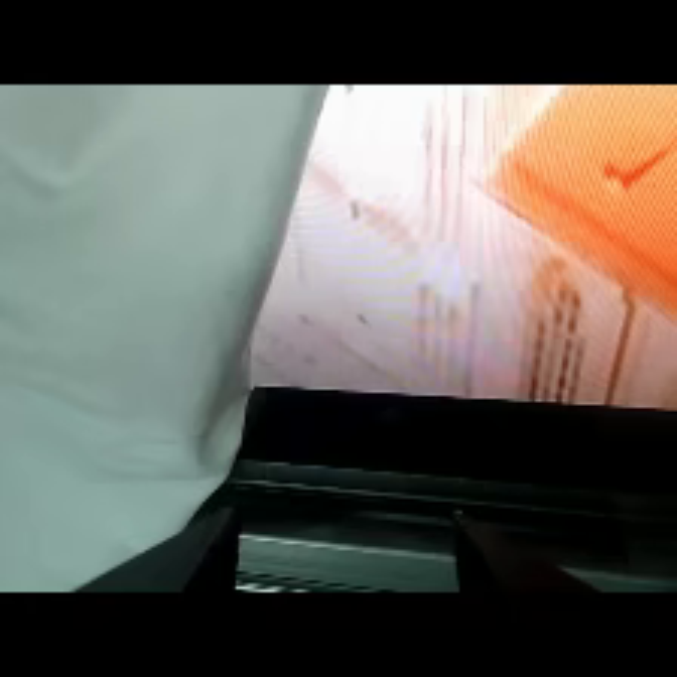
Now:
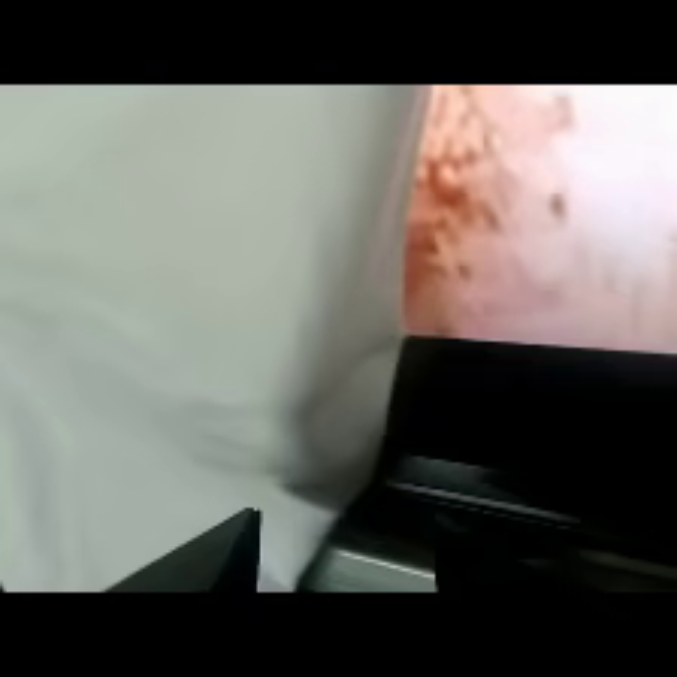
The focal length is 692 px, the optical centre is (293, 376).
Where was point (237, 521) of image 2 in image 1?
on the gripper
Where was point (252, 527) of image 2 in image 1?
on the gripper
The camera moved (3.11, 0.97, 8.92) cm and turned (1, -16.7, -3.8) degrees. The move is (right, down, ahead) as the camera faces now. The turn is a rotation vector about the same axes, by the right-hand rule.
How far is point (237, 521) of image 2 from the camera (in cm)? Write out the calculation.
Match in image 1: it moves with the camera, so can't triangulate
Depth by eye ≈ 15.2 cm
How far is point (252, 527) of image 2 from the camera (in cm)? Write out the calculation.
Match in image 1: it moves with the camera, so can't triangulate
Depth by eye ≈ 15.2 cm
